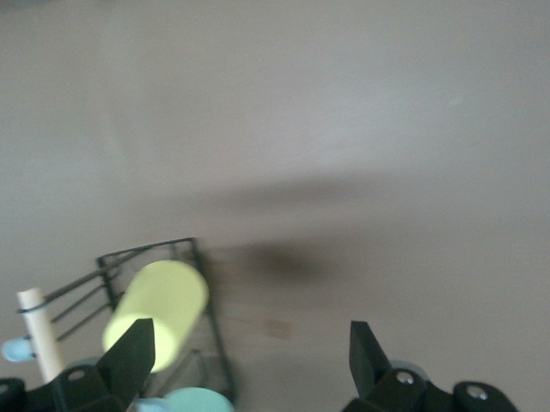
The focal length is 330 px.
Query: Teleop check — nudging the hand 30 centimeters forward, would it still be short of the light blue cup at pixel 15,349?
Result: No
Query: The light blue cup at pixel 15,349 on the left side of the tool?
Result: Yes
